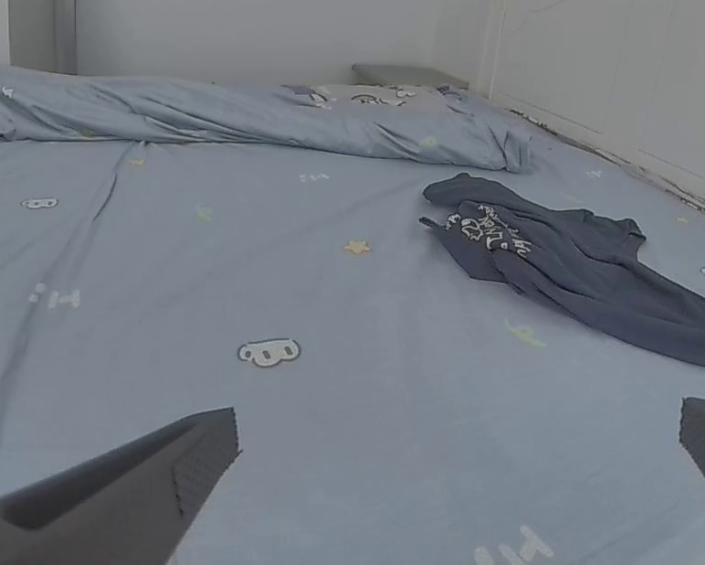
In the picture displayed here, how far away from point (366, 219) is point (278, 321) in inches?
9.66

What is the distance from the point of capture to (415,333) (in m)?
0.458

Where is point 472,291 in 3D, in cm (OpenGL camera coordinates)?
(13.3, -1.2, -52.3)

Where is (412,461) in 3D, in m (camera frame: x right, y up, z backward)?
(0.039, -0.128, -0.335)

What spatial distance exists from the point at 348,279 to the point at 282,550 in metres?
0.303

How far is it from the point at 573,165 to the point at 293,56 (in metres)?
1.342

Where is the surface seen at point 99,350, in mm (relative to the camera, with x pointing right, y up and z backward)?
(-220, -64, -404)

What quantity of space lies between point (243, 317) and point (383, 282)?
0.156 m

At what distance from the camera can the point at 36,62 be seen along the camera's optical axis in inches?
53.28

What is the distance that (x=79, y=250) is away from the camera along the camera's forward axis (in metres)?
0.526

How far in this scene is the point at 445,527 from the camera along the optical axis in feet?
0.952

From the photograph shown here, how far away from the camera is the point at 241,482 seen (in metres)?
0.316

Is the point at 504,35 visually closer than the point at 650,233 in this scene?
No

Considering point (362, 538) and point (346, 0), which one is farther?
point (346, 0)

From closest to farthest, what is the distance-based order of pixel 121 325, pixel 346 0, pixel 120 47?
pixel 121 325 < pixel 120 47 < pixel 346 0

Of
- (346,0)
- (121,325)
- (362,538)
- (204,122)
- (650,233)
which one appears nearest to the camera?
(362,538)

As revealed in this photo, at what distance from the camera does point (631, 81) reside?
3.102 ft

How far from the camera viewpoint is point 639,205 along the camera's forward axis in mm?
785

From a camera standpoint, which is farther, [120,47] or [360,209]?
[120,47]

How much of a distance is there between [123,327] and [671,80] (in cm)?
111.6

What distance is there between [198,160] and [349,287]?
43.6 centimetres

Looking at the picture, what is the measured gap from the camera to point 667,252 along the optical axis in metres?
0.621

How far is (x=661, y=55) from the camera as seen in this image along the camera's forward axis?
2.772 feet
